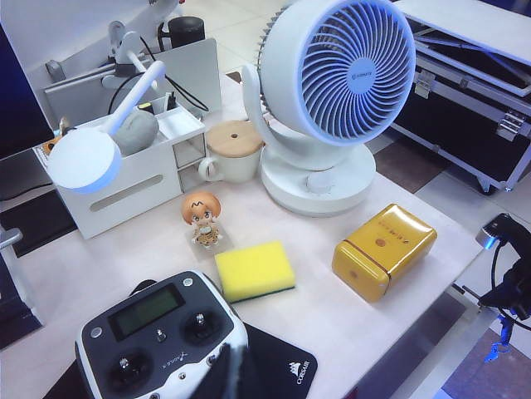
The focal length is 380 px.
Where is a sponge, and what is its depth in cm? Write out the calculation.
Location: (255, 271)
Endpoints: (220, 279), (289, 262)
Apparent size = √((289 − 220)² + (279 − 262)²) = 71 px
Actual size ≈ 10.1 cm
Distance from the camera = focal length × actual size ÷ apparent size = 380 × 10.1 ÷ 71 = 54.1 cm
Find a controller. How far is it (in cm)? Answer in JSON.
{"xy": [158, 332], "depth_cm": 43.8}
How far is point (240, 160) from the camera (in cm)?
64.9
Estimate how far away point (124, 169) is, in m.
0.567
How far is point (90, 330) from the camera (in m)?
0.448
